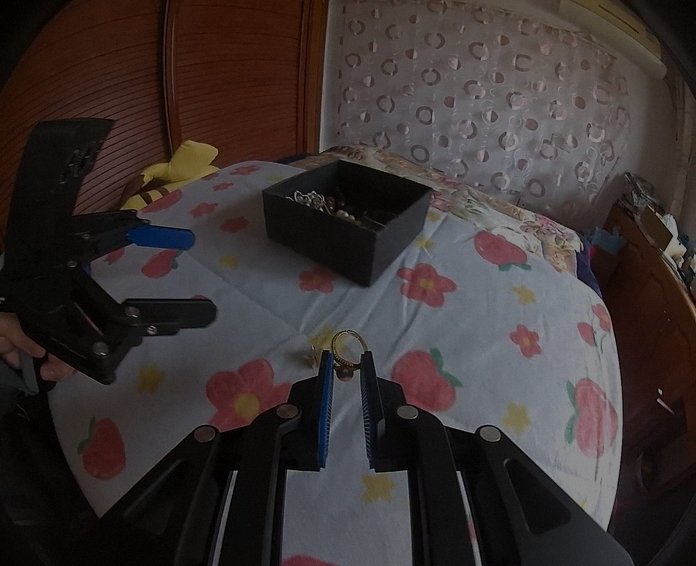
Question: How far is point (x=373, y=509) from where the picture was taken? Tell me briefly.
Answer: It's roughly 0.110 m from the lens.

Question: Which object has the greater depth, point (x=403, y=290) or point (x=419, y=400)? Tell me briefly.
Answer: Point (x=403, y=290) is the farther one.

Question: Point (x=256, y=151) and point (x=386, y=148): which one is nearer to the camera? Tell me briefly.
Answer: Point (x=256, y=151).

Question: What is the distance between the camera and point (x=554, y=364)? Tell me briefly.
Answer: Estimated at 0.178 m.

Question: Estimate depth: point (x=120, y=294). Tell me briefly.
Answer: Roughly 0.202 m.

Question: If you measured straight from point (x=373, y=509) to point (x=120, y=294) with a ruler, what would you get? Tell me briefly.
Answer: About 0.287 m apart.

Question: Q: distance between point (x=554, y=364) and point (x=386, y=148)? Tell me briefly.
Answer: Approximately 2.157 m.

